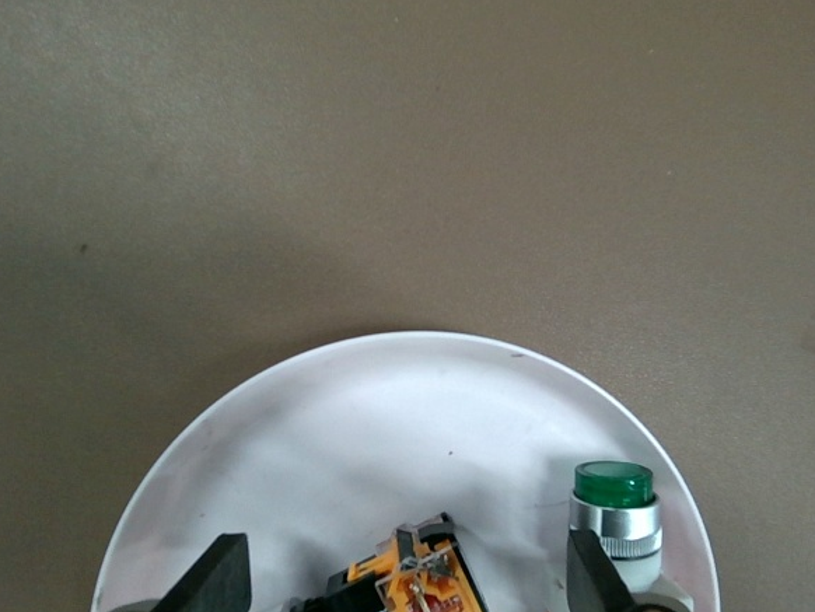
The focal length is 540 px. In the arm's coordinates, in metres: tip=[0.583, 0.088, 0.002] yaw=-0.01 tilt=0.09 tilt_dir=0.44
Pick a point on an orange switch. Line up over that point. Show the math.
Orange switch: pixel (420, 607)
Spot straight below the gripper: (411, 544)
Offset right in the picture ≈ 0.002 m
Offset up in the picture ≈ -0.008 m
Picture right, in the arm's axes = (cos(yaw), sin(yaw)) = (cos(-0.01), sin(-0.01)) = (1.000, -0.010)
Picture up, in the arm's axes = (-sin(yaw), cos(yaw)) = (0.010, 1.000)
Move = offset right × picture right + offset up × picture up = 0.002 × (1.000, -0.010) + (-0.008) × (0.010, 1.000) = (0.002, -0.008) m
New position = tip + move = (0.583, 0.088) + (0.002, -0.008) = (0.585, 0.080) m
Length of the move = √(0.002² + (-0.008)²) = 0.008 m
Lined up already (within 0.02 m)? 0.008 < 0.02, so yes
